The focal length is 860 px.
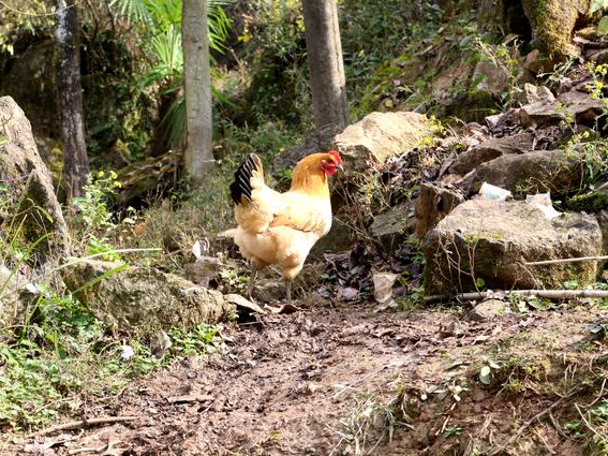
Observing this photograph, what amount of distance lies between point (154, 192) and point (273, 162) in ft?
10.1

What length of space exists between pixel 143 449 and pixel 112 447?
0.17 metres

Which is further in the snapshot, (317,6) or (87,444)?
(317,6)

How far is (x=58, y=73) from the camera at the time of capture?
12.1 metres

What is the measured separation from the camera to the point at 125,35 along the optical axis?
51.5ft

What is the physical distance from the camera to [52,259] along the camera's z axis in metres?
6.67

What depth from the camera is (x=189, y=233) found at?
9066mm

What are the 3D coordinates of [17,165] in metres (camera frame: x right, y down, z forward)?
(-2.31, -0.50, 6.94)

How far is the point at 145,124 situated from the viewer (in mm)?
15853

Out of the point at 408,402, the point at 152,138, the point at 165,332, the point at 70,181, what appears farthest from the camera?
the point at 152,138

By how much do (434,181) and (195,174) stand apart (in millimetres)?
5525

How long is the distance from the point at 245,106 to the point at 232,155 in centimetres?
266

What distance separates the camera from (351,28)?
47.6 feet

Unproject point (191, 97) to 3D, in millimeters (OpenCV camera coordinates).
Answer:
(-1656, -1924, 12679)

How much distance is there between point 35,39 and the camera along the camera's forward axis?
1551 cm

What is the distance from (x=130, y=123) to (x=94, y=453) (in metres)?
11.8

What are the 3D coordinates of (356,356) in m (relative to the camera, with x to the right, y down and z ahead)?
(0.32, 0.78, 5.26)

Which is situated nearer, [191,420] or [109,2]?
[191,420]

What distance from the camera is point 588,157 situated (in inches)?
251

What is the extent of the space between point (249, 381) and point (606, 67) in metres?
4.21

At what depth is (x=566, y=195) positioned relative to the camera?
6.46 meters

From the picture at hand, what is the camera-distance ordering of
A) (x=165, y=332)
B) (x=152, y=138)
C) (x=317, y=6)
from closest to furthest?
(x=165, y=332)
(x=317, y=6)
(x=152, y=138)

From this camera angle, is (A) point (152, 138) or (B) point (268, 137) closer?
(B) point (268, 137)
